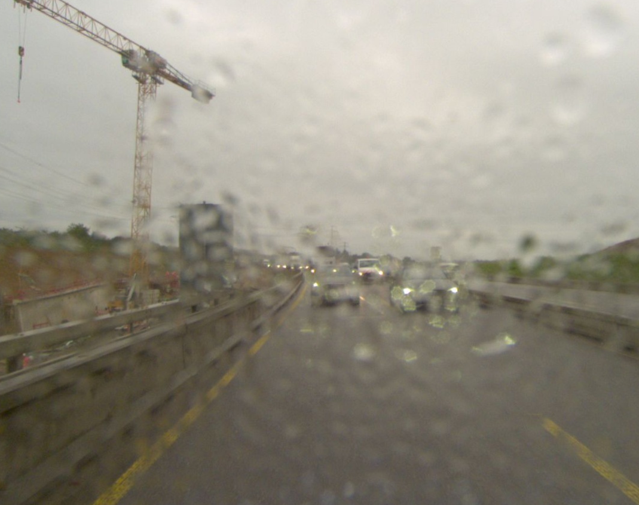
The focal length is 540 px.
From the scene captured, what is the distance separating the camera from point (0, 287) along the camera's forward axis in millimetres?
63361

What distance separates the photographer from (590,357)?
8.62 metres

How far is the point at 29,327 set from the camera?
64.0 metres

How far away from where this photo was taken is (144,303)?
6223 centimetres

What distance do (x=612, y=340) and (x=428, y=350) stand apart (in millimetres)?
3137

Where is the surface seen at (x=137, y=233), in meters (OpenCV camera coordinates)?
(-22.85, -2.35, 70.85)

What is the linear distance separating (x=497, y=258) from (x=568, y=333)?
6232 cm

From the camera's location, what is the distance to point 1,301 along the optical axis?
63335mm

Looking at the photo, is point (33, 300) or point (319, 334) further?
point (33, 300)

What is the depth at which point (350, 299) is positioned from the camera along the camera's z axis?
19.9 meters

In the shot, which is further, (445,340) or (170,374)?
(445,340)

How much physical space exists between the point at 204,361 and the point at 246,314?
3.81 metres

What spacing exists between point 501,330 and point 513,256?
184 ft

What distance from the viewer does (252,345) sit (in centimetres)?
1129

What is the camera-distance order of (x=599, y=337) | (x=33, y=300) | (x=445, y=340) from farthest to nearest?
(x=33, y=300), (x=445, y=340), (x=599, y=337)

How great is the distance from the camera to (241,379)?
7.90 meters

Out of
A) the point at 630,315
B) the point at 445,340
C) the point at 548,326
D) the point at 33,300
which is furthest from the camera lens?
the point at 33,300

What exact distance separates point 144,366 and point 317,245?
151 ft

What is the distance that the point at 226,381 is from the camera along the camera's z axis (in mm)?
7783

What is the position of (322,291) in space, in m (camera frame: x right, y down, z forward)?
(0.17, 1.39, 19.18)

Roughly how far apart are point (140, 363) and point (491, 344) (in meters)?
7.10

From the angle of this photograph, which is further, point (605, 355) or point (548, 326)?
point (548, 326)

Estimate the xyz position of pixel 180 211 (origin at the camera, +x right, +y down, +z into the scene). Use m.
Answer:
(-3.17, -0.93, 12.87)
